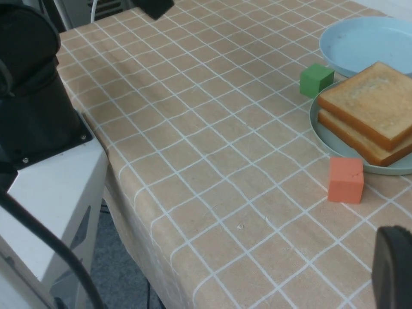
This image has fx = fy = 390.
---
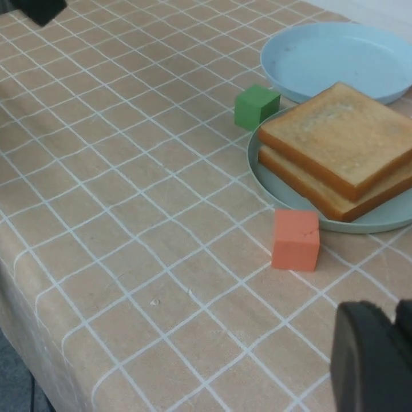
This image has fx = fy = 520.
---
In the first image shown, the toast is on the right.
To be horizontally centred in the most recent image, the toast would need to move left.
